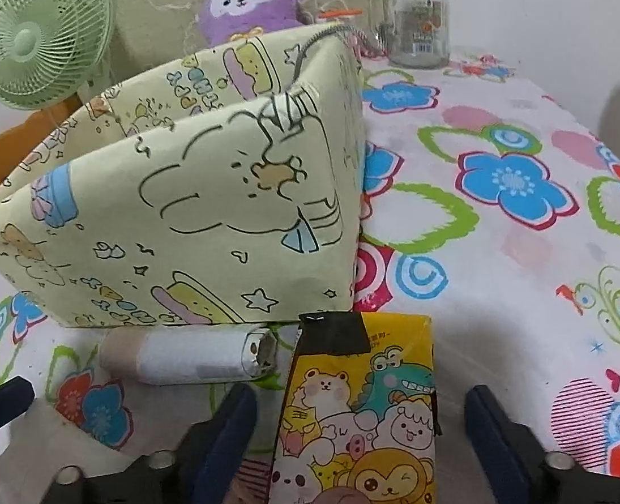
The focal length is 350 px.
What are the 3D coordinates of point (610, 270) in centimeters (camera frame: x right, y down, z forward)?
(15.3, 0.4, 13.0)

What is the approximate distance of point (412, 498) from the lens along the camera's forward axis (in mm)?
73

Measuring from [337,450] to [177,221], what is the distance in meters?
0.085

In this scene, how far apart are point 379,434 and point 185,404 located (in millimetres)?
89

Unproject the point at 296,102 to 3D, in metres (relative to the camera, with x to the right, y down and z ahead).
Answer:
(-0.004, -0.036, 0.080)

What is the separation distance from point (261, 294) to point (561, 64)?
0.652 metres

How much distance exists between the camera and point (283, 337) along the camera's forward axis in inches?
5.82

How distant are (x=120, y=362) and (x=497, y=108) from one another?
34.5cm

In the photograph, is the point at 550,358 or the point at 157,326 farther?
the point at 157,326

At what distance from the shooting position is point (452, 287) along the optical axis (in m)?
0.146

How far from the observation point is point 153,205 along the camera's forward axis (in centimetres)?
10.1

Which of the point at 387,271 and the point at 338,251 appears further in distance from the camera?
the point at 387,271

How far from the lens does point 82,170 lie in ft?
0.305

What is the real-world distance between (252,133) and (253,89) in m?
0.153

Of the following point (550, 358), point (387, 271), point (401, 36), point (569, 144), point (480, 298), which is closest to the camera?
point (550, 358)

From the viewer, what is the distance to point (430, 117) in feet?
0.883

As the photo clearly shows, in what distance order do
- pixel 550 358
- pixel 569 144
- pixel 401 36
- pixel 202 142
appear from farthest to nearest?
pixel 401 36 > pixel 569 144 > pixel 550 358 > pixel 202 142

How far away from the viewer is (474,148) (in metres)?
0.225

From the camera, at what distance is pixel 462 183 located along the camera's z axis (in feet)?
0.648

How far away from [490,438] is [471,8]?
58.7 cm

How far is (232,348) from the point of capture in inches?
4.93

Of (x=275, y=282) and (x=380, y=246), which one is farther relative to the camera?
(x=380, y=246)

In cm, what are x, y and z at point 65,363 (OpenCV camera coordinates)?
(-15.4, 6.0, 16.8)
